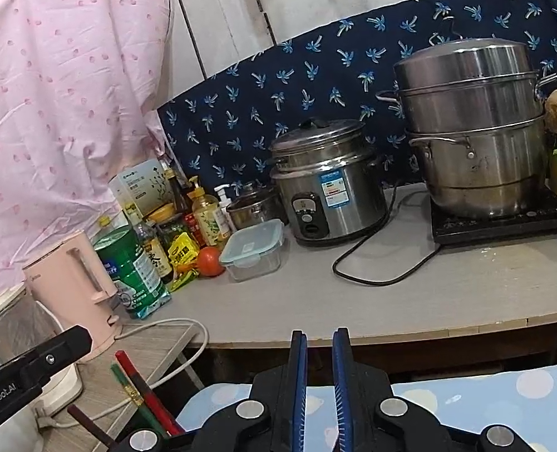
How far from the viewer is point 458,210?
58.7cm

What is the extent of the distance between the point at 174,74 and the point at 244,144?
42.9 centimetres

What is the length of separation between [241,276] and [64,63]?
834 mm

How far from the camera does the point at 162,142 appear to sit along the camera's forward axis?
1191 mm

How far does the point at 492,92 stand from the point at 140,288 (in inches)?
32.56

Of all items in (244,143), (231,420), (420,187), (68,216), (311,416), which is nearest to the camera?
(231,420)

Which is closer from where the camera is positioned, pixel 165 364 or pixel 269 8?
pixel 165 364

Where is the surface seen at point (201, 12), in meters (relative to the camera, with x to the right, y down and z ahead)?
(-0.293, -0.765, 1.043)

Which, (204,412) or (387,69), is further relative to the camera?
(387,69)

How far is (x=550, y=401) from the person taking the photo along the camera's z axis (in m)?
0.259

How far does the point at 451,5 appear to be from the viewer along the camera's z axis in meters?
0.680

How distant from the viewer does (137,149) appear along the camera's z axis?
1096 mm

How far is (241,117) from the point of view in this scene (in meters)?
1.056

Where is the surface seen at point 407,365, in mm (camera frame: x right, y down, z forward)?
(206, 225, 496)

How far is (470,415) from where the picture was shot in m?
0.301

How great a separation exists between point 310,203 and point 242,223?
33.1 centimetres

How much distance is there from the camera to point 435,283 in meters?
0.514

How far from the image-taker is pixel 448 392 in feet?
1.134

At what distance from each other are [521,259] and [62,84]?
3.980 ft

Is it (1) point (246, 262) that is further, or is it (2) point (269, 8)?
(2) point (269, 8)

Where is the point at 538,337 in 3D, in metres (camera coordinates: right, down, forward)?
(0.465, 0.194, 0.468)

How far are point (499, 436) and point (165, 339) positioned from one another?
63.1 cm

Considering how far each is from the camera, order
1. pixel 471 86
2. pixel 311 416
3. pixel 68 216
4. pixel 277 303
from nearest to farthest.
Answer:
1. pixel 311 416
2. pixel 471 86
3. pixel 277 303
4. pixel 68 216
